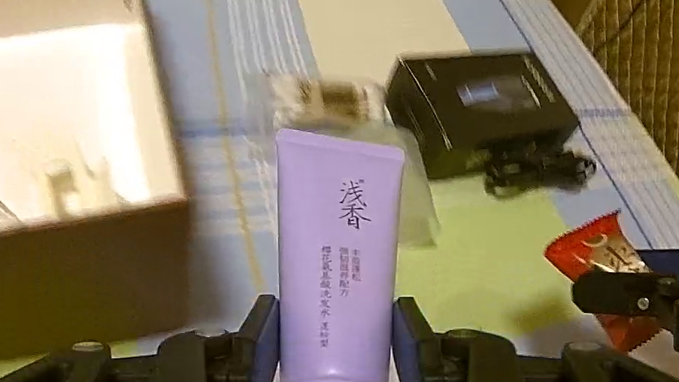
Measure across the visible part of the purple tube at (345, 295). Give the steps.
Actual size ≈ 2.8 cm
Endpoints: (280, 295), (392, 295)
Apparent size = 392 - 280 = 112 px
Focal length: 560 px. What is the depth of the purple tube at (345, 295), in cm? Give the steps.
Depth = focal length * actual size / apparent size = 560 * 2.8 / 112 = 14.0 cm
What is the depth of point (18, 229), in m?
0.157
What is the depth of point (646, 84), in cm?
86.0
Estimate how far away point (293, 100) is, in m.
0.358
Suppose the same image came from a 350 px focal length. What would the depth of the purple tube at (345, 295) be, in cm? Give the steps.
Depth = focal length * actual size / apparent size = 350 * 2.8 / 112 = 8.7 cm
